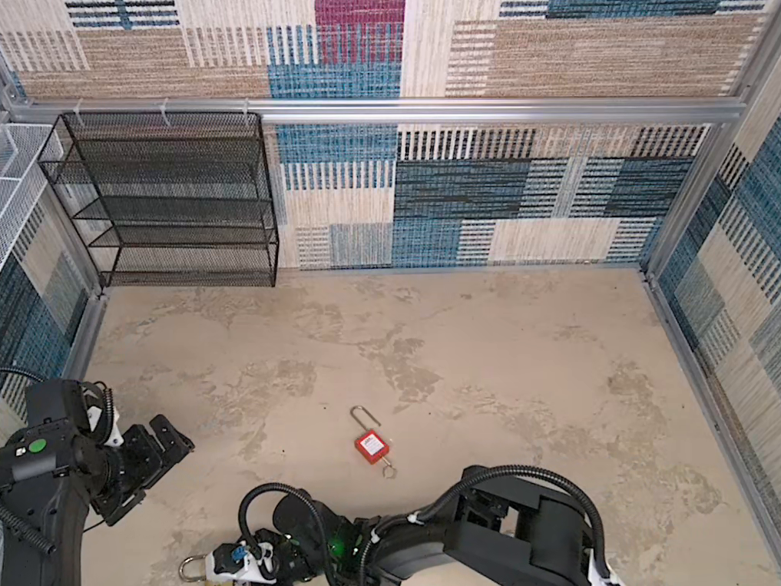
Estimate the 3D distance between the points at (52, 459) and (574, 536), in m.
0.488
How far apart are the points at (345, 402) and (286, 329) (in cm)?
20.7
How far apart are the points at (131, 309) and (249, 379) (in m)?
0.316
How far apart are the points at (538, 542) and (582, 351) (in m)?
0.653
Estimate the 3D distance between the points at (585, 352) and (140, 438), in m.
0.814
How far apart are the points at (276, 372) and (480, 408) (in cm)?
37.3
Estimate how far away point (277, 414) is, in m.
1.020
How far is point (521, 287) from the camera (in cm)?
121.7
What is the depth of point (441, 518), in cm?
58.7
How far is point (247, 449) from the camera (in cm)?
97.4
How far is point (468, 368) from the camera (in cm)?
107.7
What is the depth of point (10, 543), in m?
0.470
